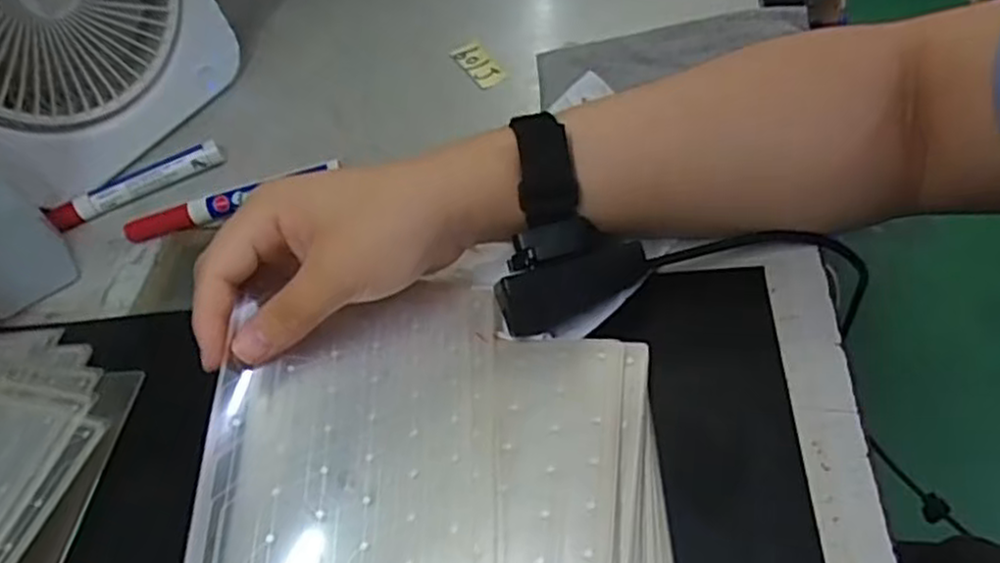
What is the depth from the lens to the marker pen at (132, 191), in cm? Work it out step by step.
Edge pixels: (49, 220), (222, 150)
True size across the view: about 12.2 cm
Size in the image = sqrt((222 - 49)^2 + (220 - 150)^2) = 187 px
Focal length: about 730 px
Depth = focal length * true size / size in the image = 730 * 12.2 / 187 = 47.6 cm
